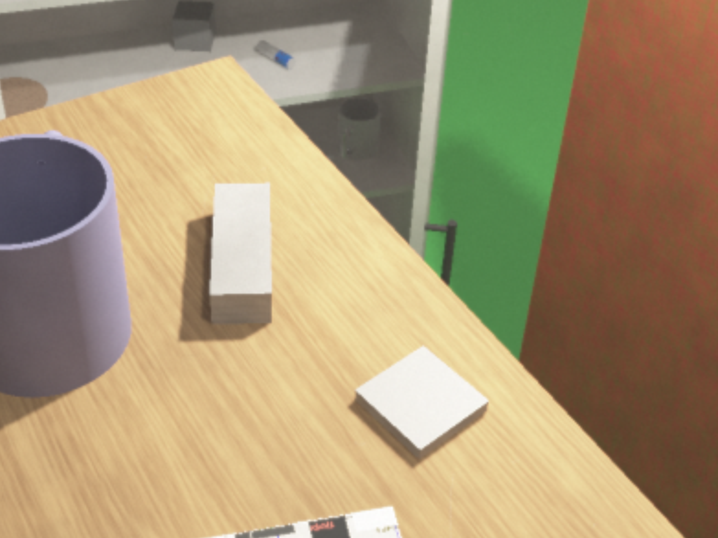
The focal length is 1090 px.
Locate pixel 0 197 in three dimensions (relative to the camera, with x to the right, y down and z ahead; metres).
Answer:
(-0.177, -0.035, 0.537)

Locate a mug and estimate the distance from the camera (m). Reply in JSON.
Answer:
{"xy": [39, 289], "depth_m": 0.482}

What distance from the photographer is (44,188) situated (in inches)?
21.34

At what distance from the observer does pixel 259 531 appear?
1.302 ft

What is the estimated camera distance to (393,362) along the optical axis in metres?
0.554

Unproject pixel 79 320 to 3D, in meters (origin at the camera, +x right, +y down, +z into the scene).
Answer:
(-0.129, 0.024, 0.506)

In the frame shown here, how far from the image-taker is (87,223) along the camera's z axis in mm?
477

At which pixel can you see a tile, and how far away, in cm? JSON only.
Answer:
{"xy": [421, 401], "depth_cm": 52.7}

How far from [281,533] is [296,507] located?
0.308 ft

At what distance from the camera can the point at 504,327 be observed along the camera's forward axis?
1754mm

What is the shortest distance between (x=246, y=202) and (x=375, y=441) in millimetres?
162

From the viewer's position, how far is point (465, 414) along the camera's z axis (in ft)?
1.716

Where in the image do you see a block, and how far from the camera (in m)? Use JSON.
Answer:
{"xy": [241, 254], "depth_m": 0.575}

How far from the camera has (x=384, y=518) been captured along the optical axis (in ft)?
1.322

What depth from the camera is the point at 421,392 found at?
20.92 inches
